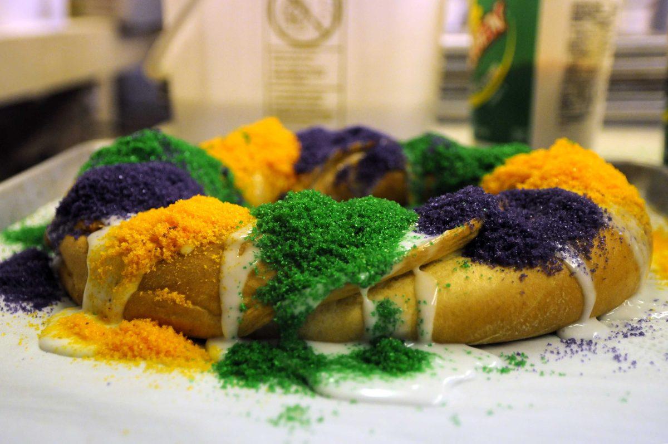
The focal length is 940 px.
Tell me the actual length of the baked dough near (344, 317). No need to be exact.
My estimate is 30cm.
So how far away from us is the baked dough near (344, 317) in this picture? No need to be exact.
49cm, roughly.
